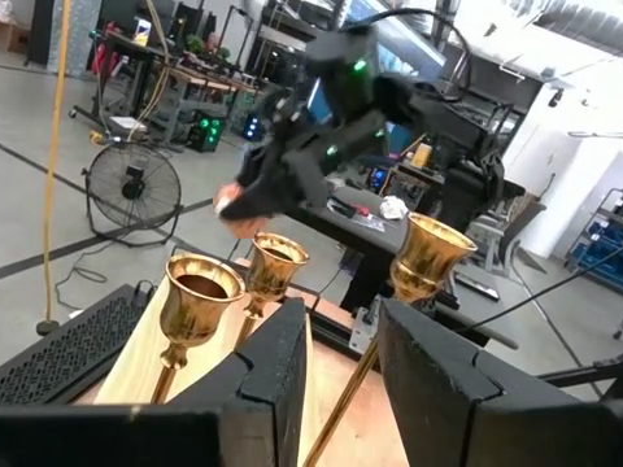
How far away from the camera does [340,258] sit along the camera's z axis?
3509 millimetres

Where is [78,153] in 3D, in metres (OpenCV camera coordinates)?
(-1.940, -0.663, 3.434)

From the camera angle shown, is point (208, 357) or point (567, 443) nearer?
point (567, 443)

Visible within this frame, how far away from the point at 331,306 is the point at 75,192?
8.363 feet

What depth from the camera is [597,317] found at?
4809 millimetres

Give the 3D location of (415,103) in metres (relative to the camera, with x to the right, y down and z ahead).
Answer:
(0.113, -0.142, 0.462)

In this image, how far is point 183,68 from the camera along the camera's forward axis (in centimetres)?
439.2

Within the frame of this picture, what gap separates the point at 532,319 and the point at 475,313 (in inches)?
134.31

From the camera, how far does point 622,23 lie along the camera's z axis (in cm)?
390.5

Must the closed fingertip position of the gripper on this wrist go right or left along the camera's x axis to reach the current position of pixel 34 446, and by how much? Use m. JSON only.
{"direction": "left", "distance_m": 0.031}

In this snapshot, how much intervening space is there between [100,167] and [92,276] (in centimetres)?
70.3

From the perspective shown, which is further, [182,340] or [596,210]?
[596,210]

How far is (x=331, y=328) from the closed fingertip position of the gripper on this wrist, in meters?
0.748

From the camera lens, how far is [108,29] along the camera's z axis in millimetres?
3671

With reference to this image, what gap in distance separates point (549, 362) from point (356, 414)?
3.229 meters

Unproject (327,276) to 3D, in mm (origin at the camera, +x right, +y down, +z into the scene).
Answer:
(117, 319, 3083)

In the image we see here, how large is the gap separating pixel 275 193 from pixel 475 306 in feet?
2.984

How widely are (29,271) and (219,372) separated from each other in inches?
89.30

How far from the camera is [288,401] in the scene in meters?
0.072

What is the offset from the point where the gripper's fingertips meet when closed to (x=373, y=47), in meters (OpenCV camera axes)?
(0.054, -0.203, 0.306)

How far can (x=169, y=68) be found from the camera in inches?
154.19

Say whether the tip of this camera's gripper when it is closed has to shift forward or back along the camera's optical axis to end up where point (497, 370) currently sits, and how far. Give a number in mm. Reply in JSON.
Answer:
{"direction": "back", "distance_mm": 43}

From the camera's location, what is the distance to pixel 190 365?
39.3cm

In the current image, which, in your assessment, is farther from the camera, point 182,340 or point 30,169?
point 30,169

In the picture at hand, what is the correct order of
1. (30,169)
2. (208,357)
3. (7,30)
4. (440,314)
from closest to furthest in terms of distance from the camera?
(208,357), (440,314), (30,169), (7,30)

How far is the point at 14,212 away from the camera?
2306 mm

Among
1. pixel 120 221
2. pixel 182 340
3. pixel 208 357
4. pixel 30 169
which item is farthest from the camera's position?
pixel 30 169
